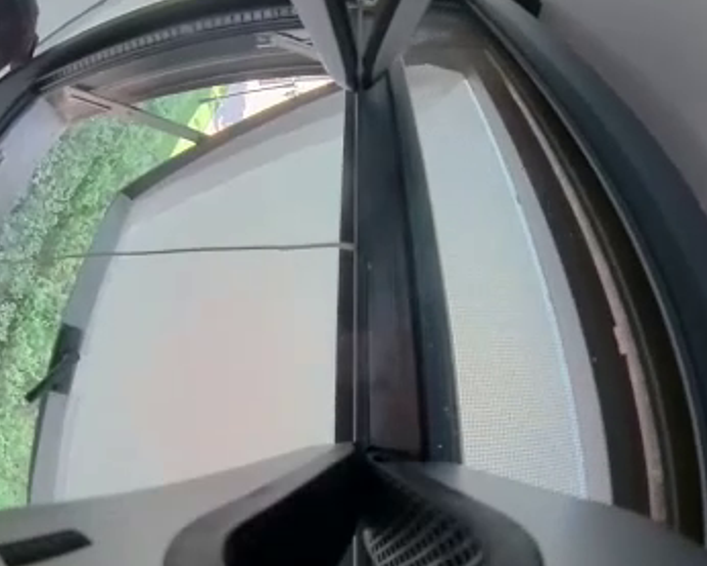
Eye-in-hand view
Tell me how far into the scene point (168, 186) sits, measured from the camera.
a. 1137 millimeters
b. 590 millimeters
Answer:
b
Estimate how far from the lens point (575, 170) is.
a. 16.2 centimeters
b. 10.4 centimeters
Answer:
a
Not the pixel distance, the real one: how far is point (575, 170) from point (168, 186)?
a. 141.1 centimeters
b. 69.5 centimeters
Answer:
b
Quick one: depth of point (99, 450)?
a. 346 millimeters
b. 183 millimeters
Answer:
a
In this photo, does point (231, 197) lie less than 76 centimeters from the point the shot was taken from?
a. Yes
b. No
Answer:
a
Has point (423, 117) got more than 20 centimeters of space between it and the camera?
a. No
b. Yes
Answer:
b
